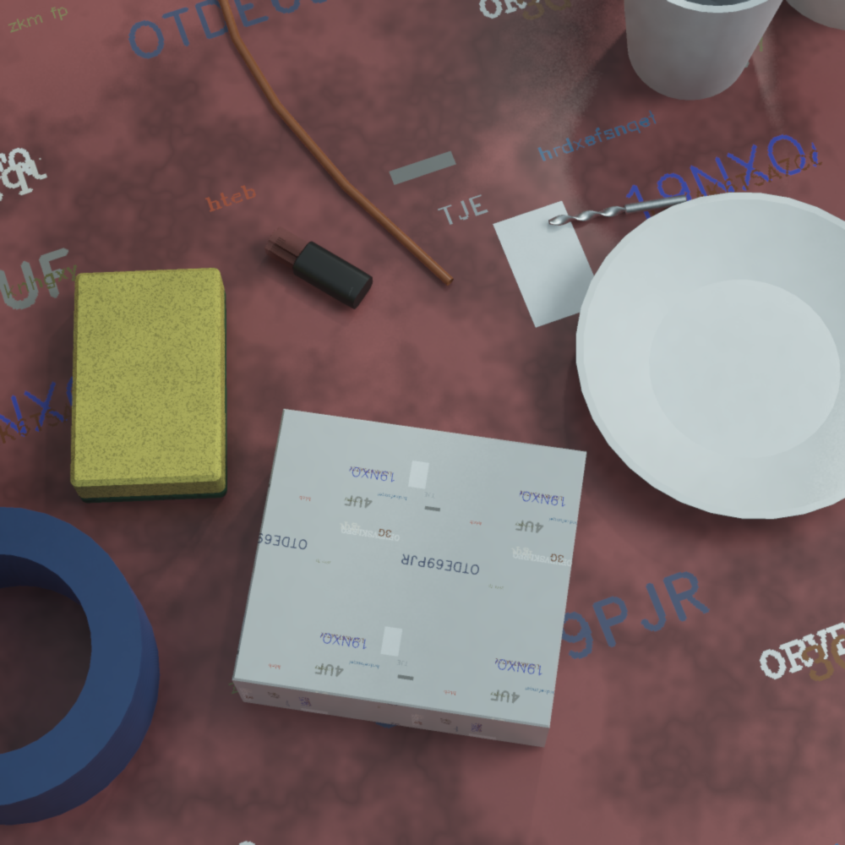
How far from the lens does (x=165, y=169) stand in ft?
2.770

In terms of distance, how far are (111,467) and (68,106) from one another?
0.178 m

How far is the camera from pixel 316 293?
2.705 feet

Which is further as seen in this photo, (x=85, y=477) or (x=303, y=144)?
(x=303, y=144)

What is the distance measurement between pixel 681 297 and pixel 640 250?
0.028 meters

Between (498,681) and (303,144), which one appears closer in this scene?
(498,681)

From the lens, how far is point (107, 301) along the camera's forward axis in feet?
2.615

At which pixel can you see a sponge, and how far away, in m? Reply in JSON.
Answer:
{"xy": [149, 386], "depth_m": 0.785}

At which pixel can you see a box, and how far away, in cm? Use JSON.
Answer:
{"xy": [411, 578], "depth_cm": 73.9}

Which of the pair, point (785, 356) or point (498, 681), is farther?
point (785, 356)

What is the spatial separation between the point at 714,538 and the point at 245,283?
0.222m

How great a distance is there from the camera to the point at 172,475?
77.2 cm

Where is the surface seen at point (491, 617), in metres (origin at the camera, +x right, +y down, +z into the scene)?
(0.026, 0.073, 0.734)

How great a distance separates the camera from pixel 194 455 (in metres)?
0.775

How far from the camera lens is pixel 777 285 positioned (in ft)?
2.684

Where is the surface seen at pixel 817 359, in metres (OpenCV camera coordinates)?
(0.162, -0.026, 0.807)

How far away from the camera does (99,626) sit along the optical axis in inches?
28.72

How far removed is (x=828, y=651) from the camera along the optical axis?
772 millimetres

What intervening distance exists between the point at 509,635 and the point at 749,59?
0.281 metres
